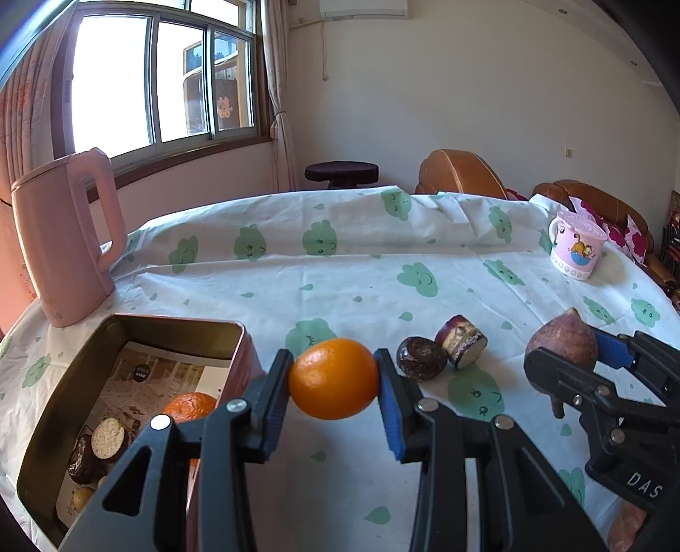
Q: Is the orange located at 334,378 too wide to fit between gripper fingers that open to 0.07 meters? True or false?
A: False
Q: If the robot picked up the orange located at 334,378 and carried it over to the cloth located at 376,267, would it move up or down in the image?
A: up
Q: is the cloth located at 376,267 farther from the camera than the orange located at 334,378 or closer? one word please
A: farther
